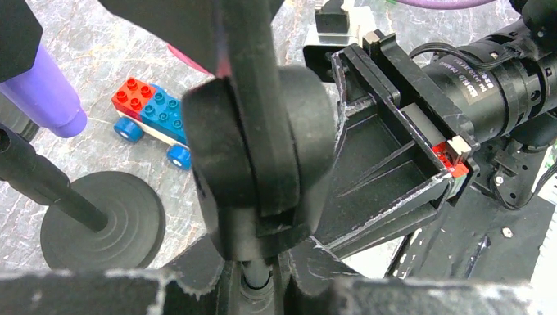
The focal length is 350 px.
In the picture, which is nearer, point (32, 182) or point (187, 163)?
point (32, 182)

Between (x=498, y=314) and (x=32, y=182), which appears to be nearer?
(x=498, y=314)

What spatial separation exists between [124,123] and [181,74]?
9.5 cm

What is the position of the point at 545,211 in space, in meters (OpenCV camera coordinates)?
(0.278, 0.056, 0.377)

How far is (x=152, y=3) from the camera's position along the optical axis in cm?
6.4

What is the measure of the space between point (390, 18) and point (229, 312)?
0.49 m

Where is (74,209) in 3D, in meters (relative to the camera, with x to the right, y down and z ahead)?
(-0.150, 0.038, 0.251)

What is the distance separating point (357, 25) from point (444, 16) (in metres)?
0.32

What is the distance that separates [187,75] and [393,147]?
0.29 metres

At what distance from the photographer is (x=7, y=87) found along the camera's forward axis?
0.17 m

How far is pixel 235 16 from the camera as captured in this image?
0.162 feet

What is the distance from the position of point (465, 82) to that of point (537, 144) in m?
0.26

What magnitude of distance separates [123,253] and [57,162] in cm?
12.6

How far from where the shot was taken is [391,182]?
0.18 meters

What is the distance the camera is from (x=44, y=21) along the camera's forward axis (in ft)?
1.38

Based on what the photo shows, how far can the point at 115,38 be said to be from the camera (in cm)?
42.1

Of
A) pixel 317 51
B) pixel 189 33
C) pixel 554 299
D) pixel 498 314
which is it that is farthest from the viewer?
pixel 554 299

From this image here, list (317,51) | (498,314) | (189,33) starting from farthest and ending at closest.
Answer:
(317,51) > (189,33) > (498,314)

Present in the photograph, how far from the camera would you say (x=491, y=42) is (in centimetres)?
20.7

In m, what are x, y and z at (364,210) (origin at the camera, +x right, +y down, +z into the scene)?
(0.043, 0.027, 0.179)

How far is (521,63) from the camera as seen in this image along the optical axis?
0.654ft

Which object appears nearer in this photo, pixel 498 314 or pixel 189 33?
pixel 498 314

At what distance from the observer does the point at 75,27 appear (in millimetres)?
421
